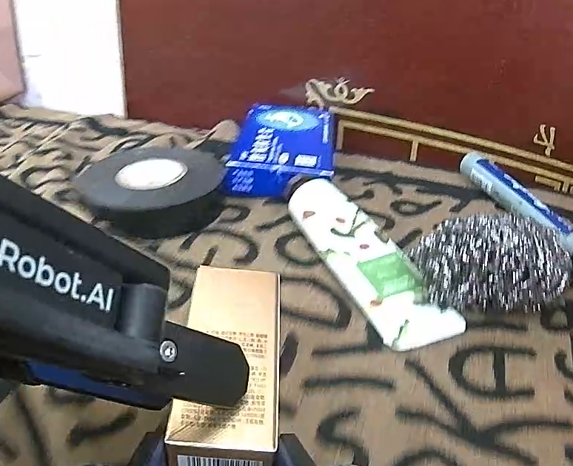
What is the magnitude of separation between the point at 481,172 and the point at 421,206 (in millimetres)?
47

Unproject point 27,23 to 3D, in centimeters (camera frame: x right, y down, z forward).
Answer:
(-23.2, -20.3, 44.9)

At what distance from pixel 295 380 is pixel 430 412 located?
4.9cm

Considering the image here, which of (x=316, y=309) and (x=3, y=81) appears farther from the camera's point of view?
(x=3, y=81)

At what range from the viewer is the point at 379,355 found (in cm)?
20.4

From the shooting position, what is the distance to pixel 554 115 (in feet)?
1.061

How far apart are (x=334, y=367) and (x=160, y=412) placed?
6.5cm

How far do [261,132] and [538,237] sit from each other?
7.02 inches

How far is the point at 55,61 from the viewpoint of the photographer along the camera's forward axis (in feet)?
1.513

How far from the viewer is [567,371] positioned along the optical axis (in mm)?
200

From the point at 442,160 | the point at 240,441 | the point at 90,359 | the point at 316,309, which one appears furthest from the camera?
the point at 442,160

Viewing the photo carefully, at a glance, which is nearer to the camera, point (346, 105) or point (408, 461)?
point (408, 461)

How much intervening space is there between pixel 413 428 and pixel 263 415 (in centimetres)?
7.5

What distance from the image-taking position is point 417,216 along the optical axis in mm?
292

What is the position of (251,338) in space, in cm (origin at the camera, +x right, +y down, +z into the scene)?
(-0.9, 2.7, 14.0)

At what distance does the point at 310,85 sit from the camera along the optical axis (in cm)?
38.2

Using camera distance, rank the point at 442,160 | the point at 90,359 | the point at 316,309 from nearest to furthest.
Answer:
1. the point at 90,359
2. the point at 316,309
3. the point at 442,160

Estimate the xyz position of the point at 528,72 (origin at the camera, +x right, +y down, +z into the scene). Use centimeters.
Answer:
(15.4, -10.5, 31.8)

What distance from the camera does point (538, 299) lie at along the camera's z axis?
214 millimetres

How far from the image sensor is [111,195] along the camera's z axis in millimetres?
268

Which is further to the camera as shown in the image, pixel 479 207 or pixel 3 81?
pixel 3 81

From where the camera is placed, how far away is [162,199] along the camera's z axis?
0.266m

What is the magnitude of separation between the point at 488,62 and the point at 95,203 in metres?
0.250
